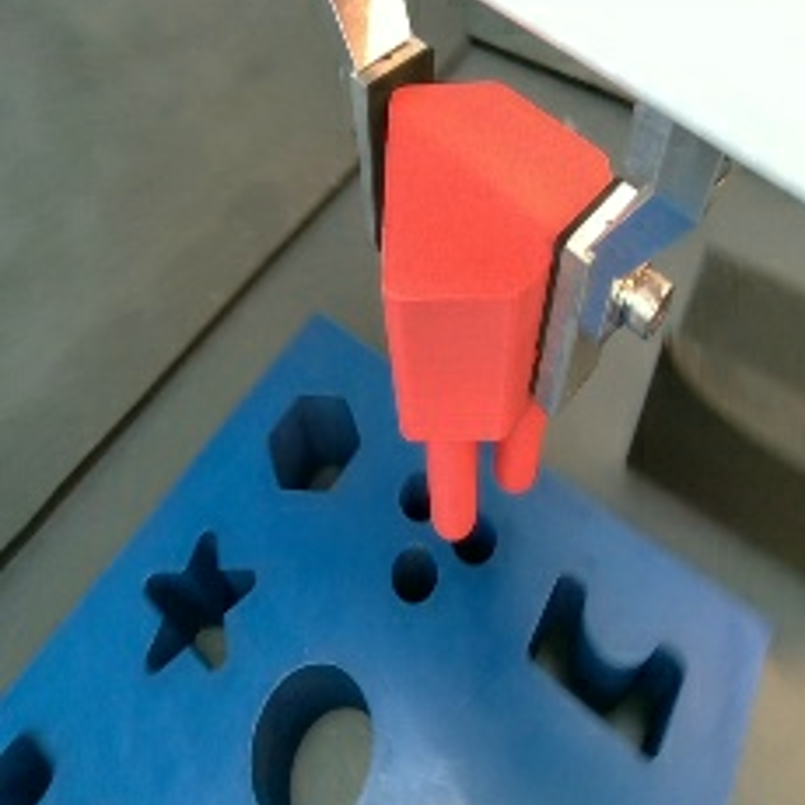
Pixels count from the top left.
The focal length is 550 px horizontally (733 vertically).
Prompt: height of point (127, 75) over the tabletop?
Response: 95 mm.

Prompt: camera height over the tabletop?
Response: 250 mm.

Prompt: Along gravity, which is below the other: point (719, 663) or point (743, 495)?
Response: Point (743, 495).

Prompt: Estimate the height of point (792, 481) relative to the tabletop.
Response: 45 mm.

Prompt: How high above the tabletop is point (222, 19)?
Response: 90 mm.

